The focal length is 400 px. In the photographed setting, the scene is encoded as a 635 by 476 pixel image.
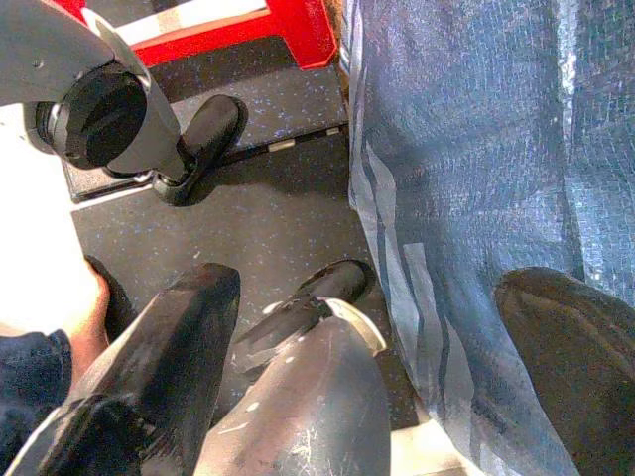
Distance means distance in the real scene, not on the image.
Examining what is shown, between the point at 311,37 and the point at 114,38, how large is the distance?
0.31 metres

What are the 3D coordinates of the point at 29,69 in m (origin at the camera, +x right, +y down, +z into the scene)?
(-0.153, -0.087, 0.212)

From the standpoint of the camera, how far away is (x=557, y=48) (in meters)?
0.12

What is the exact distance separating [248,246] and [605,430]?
1.912 feet

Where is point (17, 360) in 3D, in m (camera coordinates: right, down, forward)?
(-0.379, 0.159, 0.505)

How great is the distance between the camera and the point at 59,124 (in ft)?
0.81

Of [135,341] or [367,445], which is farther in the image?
[367,445]

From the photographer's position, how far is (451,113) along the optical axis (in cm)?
18.6

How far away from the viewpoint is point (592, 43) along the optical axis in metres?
0.11

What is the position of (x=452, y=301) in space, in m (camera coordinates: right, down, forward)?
(0.077, 0.039, 0.229)

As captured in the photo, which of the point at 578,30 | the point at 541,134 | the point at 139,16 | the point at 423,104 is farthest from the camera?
the point at 139,16

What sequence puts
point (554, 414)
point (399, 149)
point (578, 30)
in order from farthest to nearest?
point (399, 149)
point (578, 30)
point (554, 414)

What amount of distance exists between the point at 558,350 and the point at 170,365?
72 mm

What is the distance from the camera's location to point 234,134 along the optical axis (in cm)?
61.8

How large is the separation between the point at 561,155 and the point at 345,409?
0.13 m

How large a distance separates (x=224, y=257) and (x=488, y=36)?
0.54 meters

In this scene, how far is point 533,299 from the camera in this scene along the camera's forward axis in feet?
0.28

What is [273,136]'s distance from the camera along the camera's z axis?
0.61 m

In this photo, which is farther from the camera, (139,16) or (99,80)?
(139,16)

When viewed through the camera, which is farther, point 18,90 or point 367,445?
point 18,90

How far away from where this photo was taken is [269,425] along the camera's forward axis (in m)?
0.15

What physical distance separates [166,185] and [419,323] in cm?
42.8

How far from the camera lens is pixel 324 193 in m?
0.62
